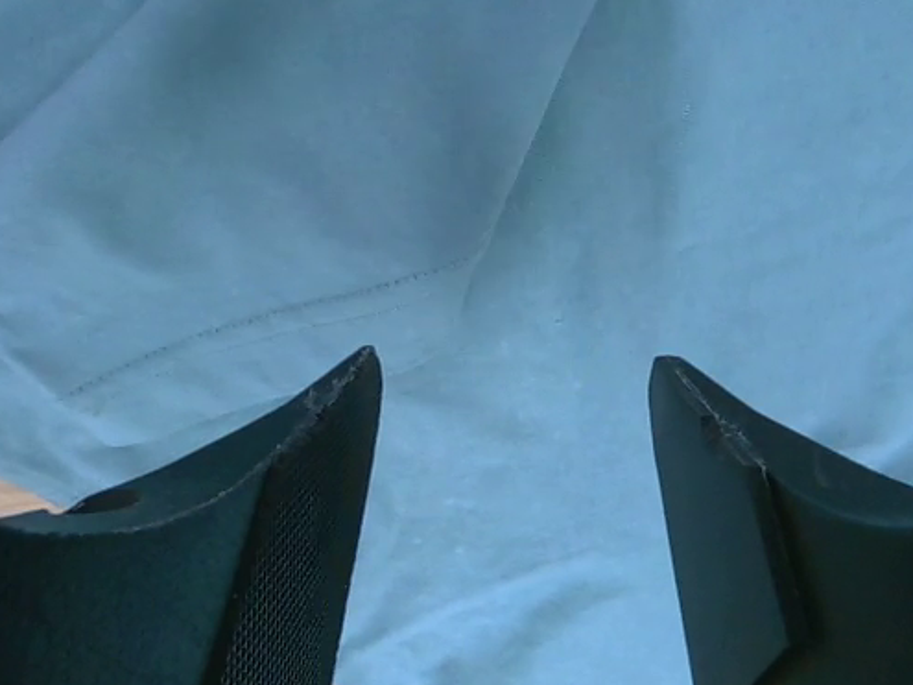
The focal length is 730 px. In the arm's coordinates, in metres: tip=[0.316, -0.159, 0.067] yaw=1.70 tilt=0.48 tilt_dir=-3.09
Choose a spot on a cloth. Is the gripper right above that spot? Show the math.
Cloth: at (521, 111)
Spot straight below the gripper: (514, 269)
Error right in the image ≈ 0.002 m
Error up in the image ≈ 0.042 m
Image right, in the arm's axes = (cos(yaw), sin(yaw)) = (cos(1.70), sin(1.70)) = (-0.129, 0.992)
Image up, in the arm's axes = (-sin(yaw), cos(yaw)) = (-0.992, -0.129)
Move = error right × image right + error up × image up = 0.002 × (-0.129, 0.992) + 0.042 × (-0.992, -0.129) = (-0.042, -0.003) m
Goal = tip + move = (0.316, -0.159) + (-0.042, -0.003) = (0.274, -0.162) m
Distance to move = √((-0.042)² + (-0.003)²) = 0.042 m
Lined up (within 0.02 m)? 0.042 ≥ 0.02, so no
